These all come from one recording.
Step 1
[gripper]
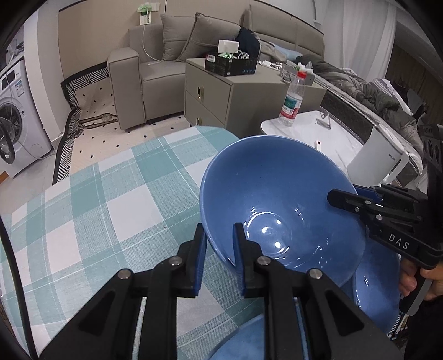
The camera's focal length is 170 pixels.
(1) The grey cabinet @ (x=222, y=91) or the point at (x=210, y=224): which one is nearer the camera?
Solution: The point at (x=210, y=224).
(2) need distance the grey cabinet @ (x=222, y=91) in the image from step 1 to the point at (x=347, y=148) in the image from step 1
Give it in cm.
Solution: Roughly 61.2 centimetres.
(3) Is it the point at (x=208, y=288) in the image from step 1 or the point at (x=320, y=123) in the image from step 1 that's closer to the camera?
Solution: The point at (x=208, y=288) in the image from step 1.
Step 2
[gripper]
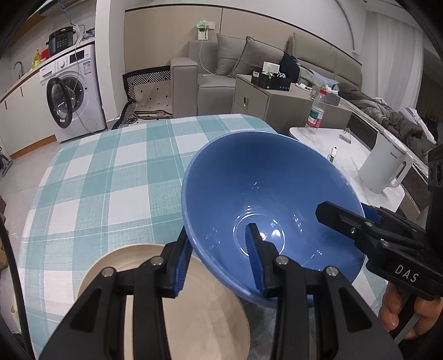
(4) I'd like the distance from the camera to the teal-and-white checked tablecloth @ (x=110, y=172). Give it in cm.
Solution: Roughly 30.3 centimetres.
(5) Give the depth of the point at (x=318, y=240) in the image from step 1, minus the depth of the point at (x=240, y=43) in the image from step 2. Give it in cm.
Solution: -106.4 centimetres.
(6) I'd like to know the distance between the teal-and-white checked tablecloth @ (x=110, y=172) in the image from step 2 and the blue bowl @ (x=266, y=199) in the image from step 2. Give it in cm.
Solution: Roughly 30.6 centimetres.
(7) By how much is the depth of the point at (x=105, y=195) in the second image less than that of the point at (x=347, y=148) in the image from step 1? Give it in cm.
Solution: 35.6 centimetres.
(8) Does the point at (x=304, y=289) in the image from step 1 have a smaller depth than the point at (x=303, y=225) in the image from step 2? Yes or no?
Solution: Yes.
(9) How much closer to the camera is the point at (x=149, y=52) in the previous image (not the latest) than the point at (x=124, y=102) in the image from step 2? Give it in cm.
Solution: 37.8 centimetres.
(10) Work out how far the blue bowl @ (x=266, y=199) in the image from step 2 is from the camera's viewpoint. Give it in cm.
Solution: Roughly 18.9 centimetres.
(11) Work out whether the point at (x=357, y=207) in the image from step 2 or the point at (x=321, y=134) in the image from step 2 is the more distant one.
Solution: The point at (x=321, y=134) in the image from step 2.
